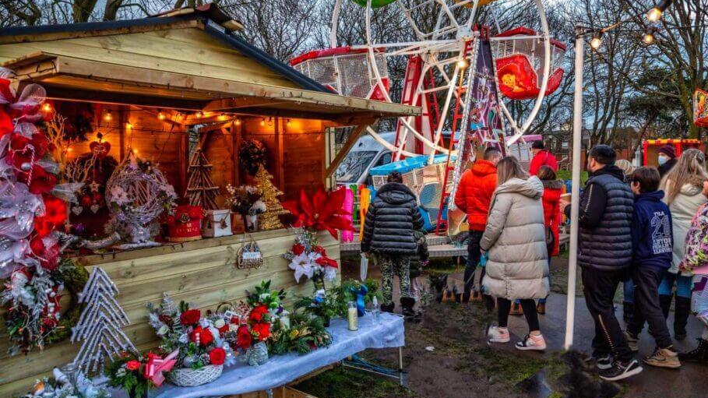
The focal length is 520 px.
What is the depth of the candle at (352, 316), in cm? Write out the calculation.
Edge pixels: (351, 301), (352, 331)
True size ~ 24.9 cm
Size in pixels = sqrt((352 - 351)**2 + (331 - 301)**2) = 30 px
Depth = focal length * true size / size in pixels = 520 * 24.9 / 30 = 431.6 cm
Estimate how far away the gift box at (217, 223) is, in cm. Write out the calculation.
Edge pixels: (202, 223), (231, 223)
True size ~ 23.7 cm
Size in pixels = 231 - 202 = 29 px
Depth = focal length * true size / size in pixels = 520 * 23.7 / 29 = 425.0 cm
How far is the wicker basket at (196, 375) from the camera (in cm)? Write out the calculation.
Edge pixels: (169, 378), (222, 373)
True size ~ 33.0 cm
Size in pixels = sqrt((222 - 169)**2 + (378 - 373)**2) = 53 px
Depth = focal length * true size / size in pixels = 520 * 33.0 / 53 = 323.8 cm
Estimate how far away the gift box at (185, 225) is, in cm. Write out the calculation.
Edge pixels: (184, 204), (184, 241)
True size ~ 28.4 cm
Size in pixels = 241 - 204 = 37 px
Depth = focal length * true size / size in pixels = 520 * 28.4 / 37 = 399.1 cm
